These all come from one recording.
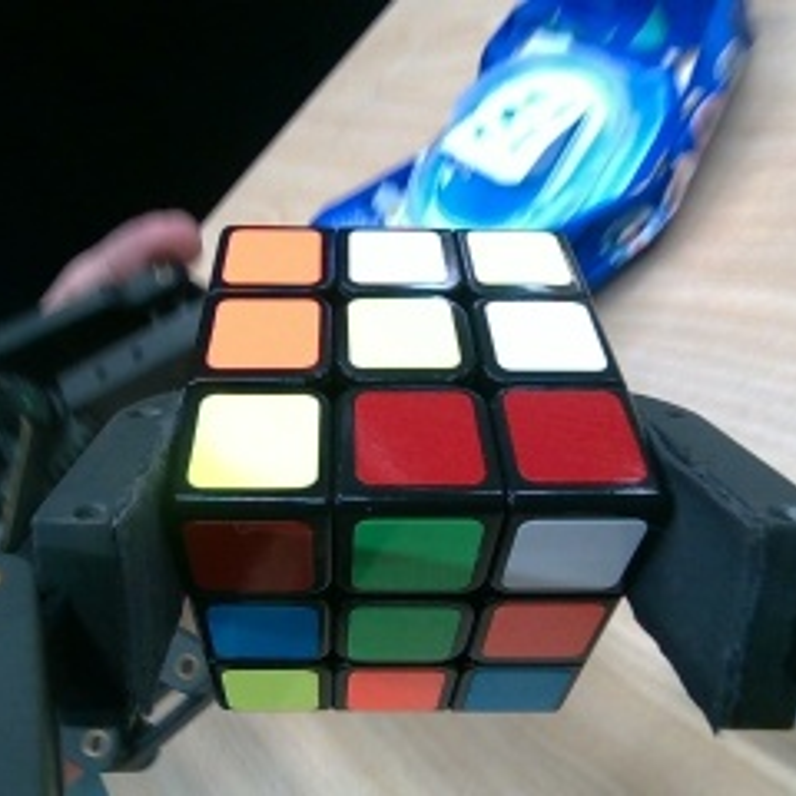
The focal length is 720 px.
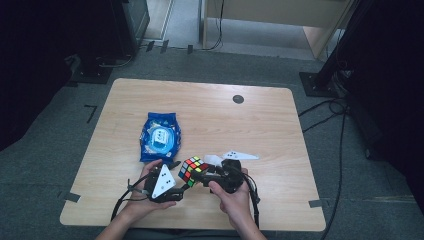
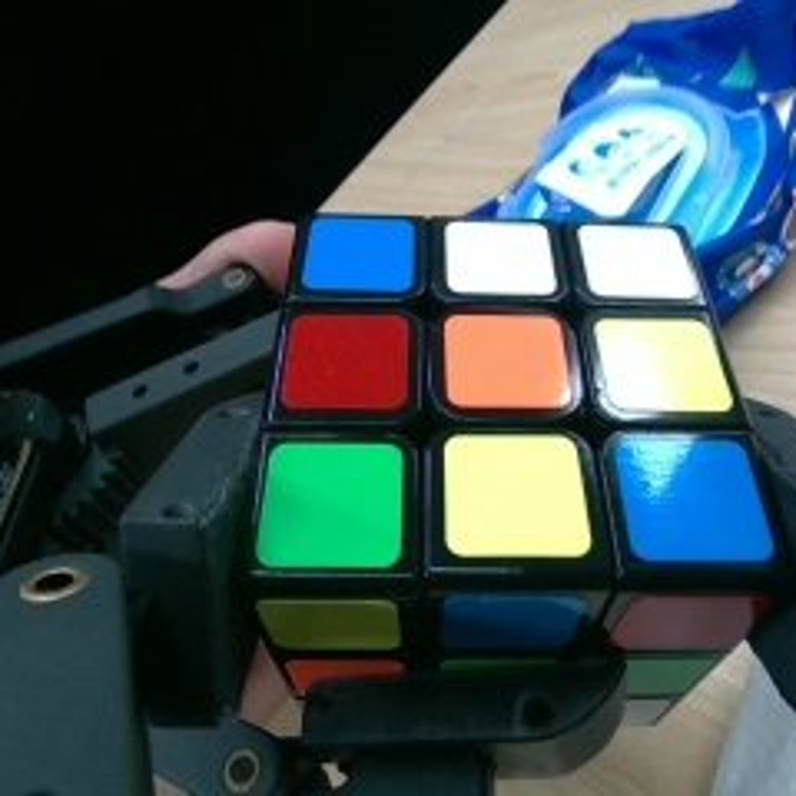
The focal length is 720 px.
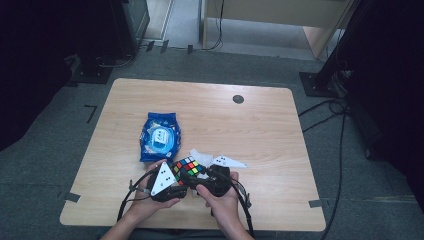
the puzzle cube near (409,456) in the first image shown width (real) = 0.056 meters.
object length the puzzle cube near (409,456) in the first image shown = 0.088 meters.
